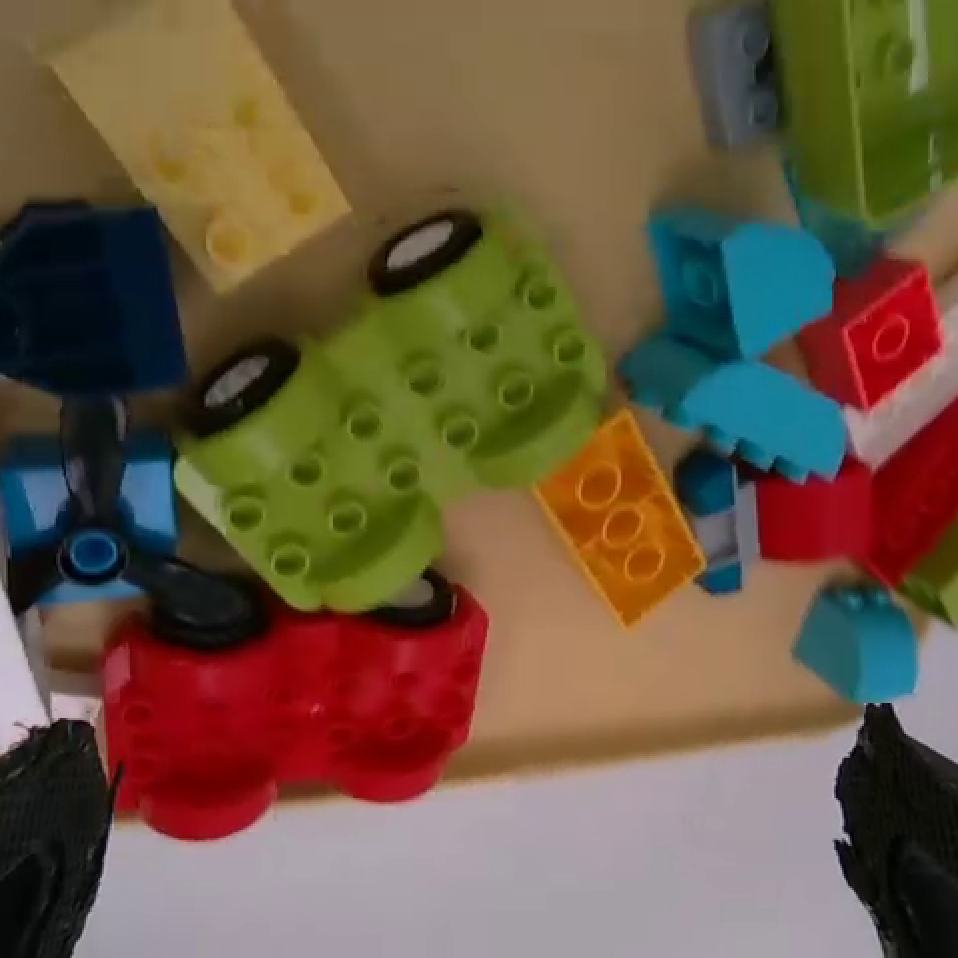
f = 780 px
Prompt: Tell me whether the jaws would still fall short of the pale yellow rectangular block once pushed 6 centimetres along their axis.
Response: Yes

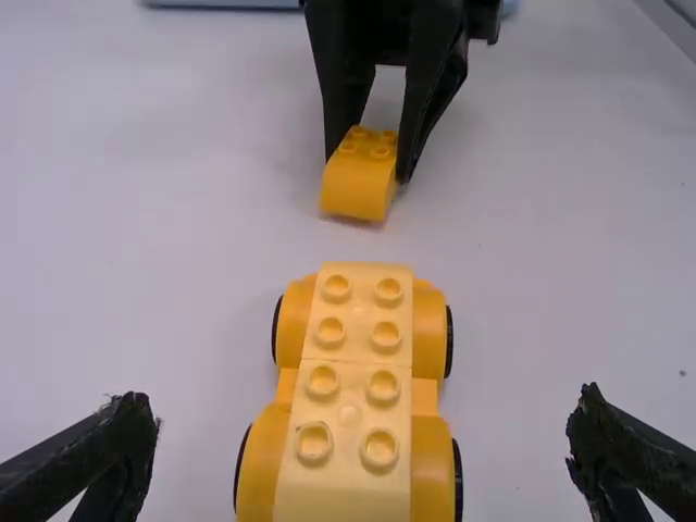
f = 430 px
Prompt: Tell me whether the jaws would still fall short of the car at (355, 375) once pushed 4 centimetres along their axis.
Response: No

